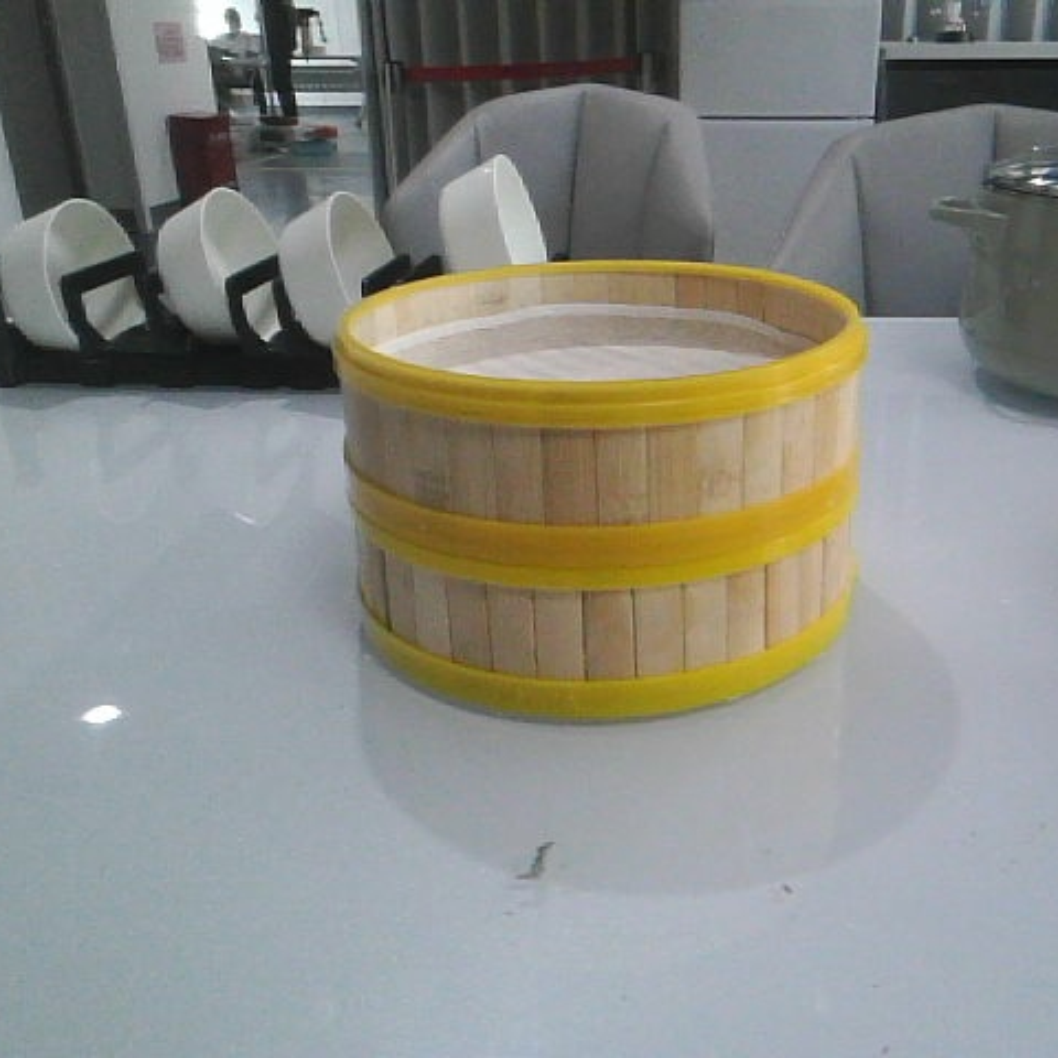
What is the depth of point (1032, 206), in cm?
68.4
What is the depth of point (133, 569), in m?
0.52
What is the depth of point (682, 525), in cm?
37.9
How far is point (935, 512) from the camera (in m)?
0.57
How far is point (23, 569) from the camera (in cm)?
52.3
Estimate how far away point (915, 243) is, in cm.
108.1
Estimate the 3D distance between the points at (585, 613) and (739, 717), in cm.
7.4
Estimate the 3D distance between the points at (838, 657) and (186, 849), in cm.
24.9
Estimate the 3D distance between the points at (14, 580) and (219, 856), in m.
0.26
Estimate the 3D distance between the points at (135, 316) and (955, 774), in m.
0.75
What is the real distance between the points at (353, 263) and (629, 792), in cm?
59.1
